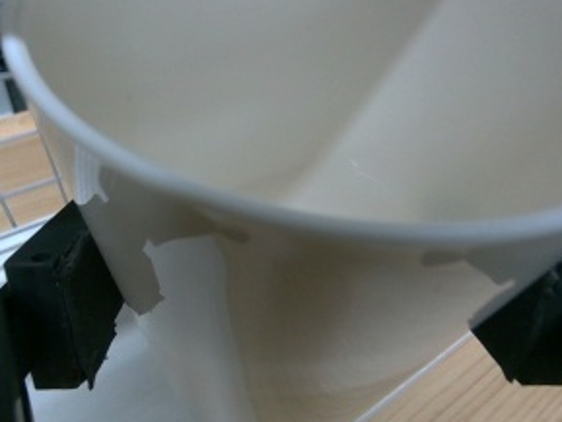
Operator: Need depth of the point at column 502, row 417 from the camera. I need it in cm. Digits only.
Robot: 16.2
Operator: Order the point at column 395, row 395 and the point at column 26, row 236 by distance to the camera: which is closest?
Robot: point at column 395, row 395
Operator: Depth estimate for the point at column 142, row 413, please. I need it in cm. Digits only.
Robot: 14.6
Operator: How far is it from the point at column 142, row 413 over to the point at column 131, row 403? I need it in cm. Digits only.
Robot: 0.6
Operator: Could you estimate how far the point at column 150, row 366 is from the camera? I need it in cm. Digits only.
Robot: 15.9
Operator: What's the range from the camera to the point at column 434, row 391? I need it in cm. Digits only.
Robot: 16.6
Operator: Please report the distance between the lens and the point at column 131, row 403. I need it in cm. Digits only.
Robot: 14.8
